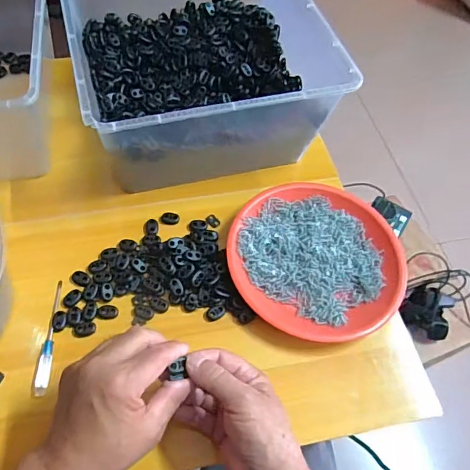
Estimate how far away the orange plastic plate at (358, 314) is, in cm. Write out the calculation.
Opposite edges: (226, 260), (406, 260)
Real size ≈ 20.5 cm
Size in pixels = 406 - 226 = 180 px
Focal length ≈ 440 px
Depth = focal length × real size / size in pixels = 440 × 20.5 / 180 = 50.1 cm
